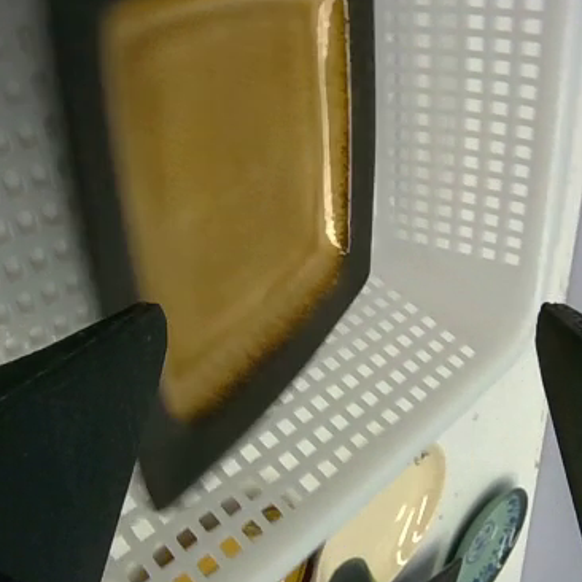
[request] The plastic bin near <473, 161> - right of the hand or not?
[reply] Yes.
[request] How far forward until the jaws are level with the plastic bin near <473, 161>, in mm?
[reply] 159
